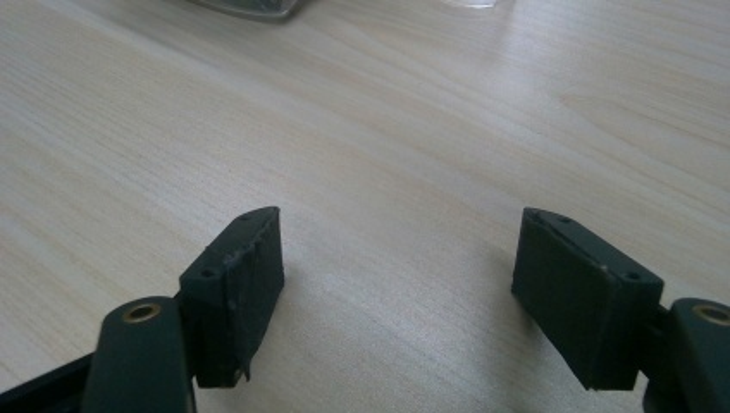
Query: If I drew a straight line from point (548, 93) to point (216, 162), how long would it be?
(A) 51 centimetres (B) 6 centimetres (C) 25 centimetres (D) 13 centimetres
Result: D
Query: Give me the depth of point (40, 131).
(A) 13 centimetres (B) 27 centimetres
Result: A
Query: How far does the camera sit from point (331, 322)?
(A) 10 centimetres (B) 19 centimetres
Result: A
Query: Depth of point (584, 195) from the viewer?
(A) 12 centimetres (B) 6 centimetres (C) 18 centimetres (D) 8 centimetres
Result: A
